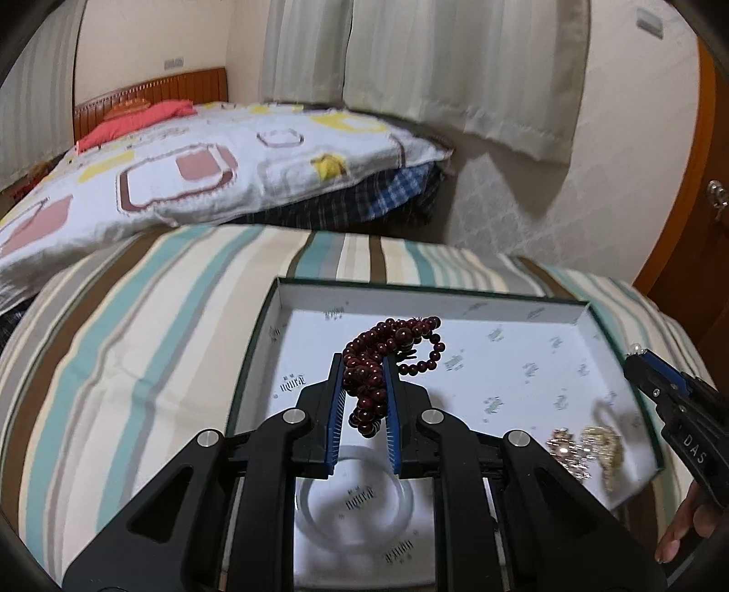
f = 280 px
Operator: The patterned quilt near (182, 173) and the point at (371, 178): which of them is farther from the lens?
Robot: point at (371, 178)
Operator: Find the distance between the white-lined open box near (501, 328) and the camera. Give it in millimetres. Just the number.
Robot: 249
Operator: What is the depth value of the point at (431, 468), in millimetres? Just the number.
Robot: 61
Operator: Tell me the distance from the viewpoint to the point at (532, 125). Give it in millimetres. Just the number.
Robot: 518
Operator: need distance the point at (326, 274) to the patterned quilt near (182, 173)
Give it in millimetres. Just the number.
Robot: 426
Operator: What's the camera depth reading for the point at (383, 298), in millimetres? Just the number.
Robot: 234
